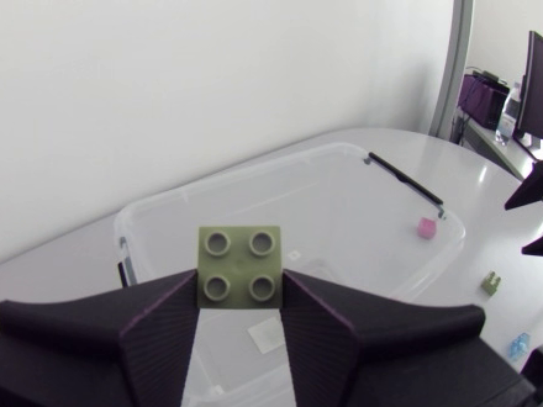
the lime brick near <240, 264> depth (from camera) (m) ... 0.10
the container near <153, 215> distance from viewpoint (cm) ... 24
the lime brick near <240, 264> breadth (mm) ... 30
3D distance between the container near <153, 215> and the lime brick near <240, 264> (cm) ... 17
